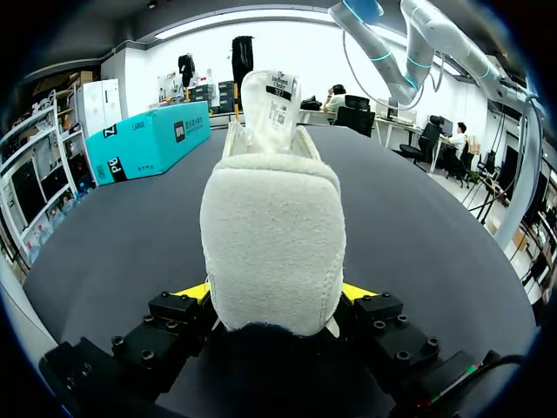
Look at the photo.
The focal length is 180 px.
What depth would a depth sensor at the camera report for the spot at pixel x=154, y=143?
Roughly 31.9 cm from the viewpoint.
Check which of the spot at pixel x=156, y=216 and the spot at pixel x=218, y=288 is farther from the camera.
Looks like the spot at pixel x=156, y=216.
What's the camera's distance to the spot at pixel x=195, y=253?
Its depth is about 17.7 cm.
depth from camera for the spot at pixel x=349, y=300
7.9 cm from the camera.
